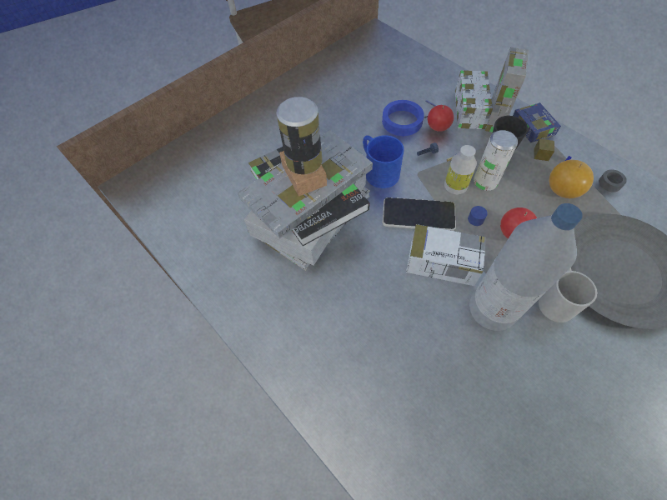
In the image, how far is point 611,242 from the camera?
2.728 ft

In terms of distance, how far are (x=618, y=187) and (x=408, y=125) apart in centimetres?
47.3

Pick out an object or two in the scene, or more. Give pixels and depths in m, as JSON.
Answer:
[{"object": "box", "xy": [473, 99], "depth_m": 0.966}, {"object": "block", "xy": [544, 149], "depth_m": 0.923}, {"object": "phone", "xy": [418, 213], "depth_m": 0.878}, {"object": "mug", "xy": [573, 292], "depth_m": 0.762}]

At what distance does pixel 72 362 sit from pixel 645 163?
8.645ft

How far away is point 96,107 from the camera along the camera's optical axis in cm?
228.6

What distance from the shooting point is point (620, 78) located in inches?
88.71

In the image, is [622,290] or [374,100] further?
[374,100]

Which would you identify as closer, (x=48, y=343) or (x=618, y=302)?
(x=618, y=302)

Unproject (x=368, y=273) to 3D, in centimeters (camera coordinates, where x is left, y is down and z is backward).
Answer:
(-6.9, 4.7, -82.1)

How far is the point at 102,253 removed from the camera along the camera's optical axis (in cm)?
181.3

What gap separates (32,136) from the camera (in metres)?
2.19

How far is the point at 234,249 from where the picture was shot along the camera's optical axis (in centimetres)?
86.0

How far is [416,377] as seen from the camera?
718 mm

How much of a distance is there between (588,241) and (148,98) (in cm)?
98.0

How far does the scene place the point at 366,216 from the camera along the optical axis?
2.920ft

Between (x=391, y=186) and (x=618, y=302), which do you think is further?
(x=391, y=186)

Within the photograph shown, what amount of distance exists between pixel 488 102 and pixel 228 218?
2.131 ft

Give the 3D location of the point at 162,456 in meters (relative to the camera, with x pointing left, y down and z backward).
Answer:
(0.579, 0.700, -1.403)
